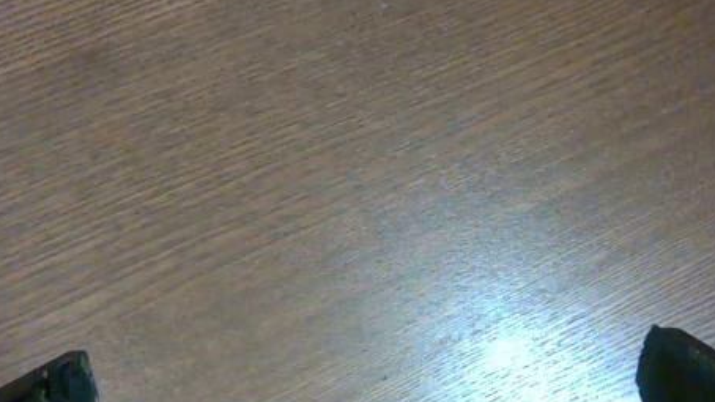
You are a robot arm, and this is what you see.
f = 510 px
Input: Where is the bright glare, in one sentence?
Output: The bright glare is on the brown surface, next to the black gripper finger on the right.
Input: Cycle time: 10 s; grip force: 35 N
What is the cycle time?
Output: 10 s
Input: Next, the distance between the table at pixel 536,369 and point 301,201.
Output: 5.9 inches or so.
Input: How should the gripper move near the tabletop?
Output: Slowly, without scraping it.
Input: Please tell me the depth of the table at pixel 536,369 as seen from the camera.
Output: Somewhere near 10.4 inches.
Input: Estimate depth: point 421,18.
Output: The camera is 8.9 inches from point 421,18.
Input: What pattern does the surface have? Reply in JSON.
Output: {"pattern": "wood grain"}
